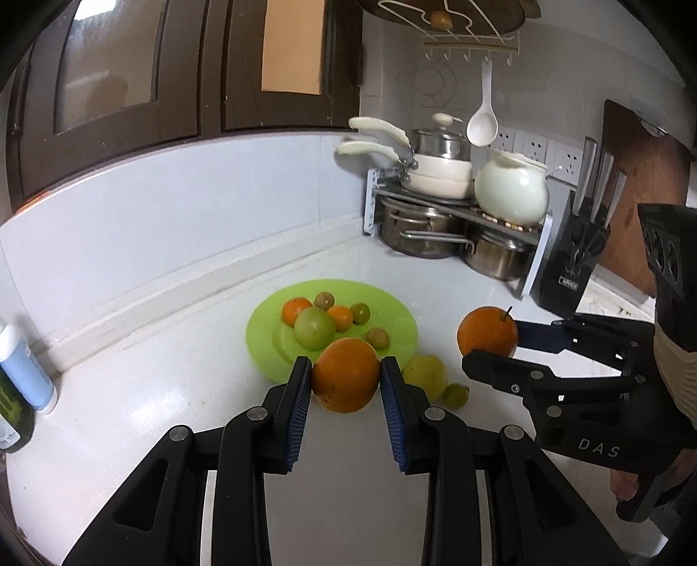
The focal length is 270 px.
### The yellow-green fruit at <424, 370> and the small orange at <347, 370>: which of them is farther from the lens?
yellow-green fruit

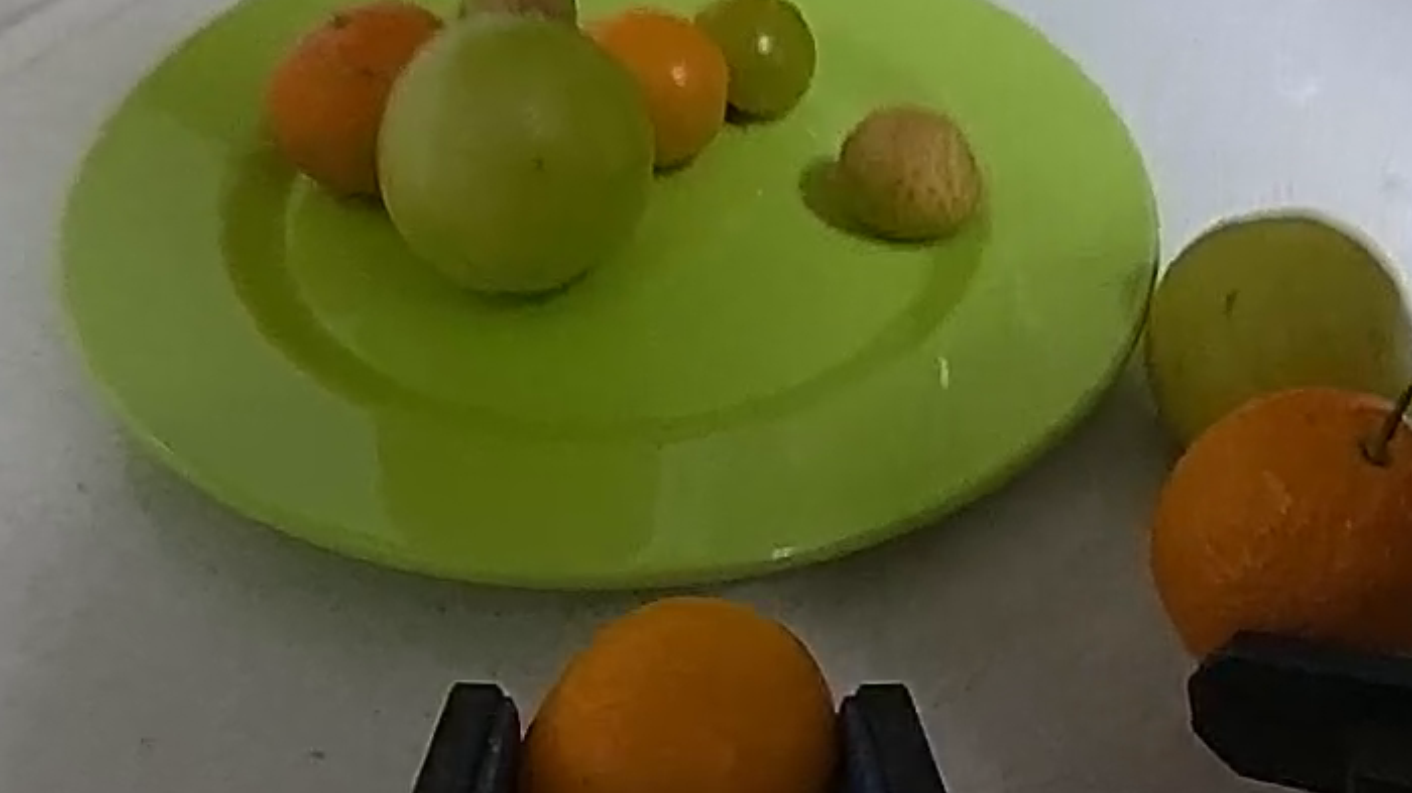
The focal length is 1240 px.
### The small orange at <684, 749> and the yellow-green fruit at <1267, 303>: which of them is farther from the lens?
yellow-green fruit

